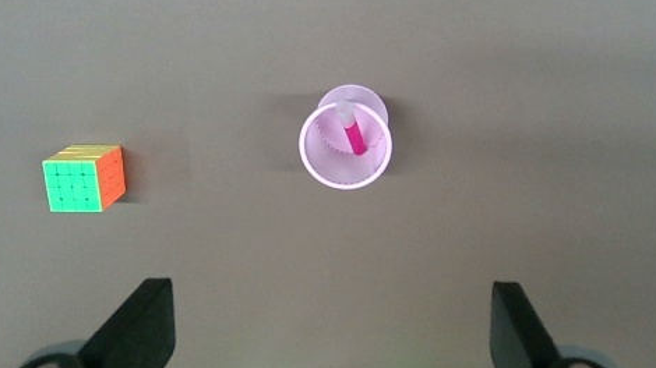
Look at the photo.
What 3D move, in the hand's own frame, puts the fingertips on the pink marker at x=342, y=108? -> left: 0.5 inches / up: 1.3 inches / forward: 13.7 inches
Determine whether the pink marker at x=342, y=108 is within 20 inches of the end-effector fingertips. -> yes
